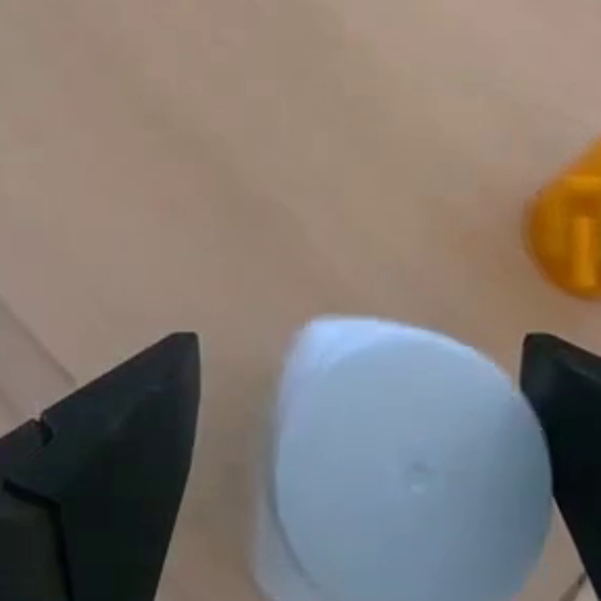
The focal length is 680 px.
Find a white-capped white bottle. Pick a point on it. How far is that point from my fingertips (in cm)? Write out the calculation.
Where the fingertips would meet: at (372, 355), depth ≈ 10.9 cm
White-capped white bottle: at (405, 458), depth ≈ 9.0 cm
Forward = object depth - fingertip depth = 9.0 - 10.9 = -1.9 cm
Right of the fingertips ≈ 0.3 cm
Down from the fingertips ≈ 1.1 cm
Distance = sqrt(forward^2 + right^2 + down^2) = sqrt((-1.9)^2 + 0.3^2 + 1.1^2) = 2.2 cm
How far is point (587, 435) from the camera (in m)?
0.09
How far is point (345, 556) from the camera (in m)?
0.09
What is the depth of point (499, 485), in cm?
9.1
